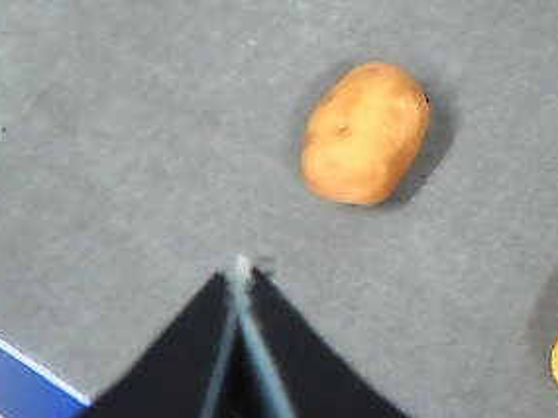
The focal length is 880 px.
The distance between the camera and the potato at (368, 126) comes out to 19 inches.
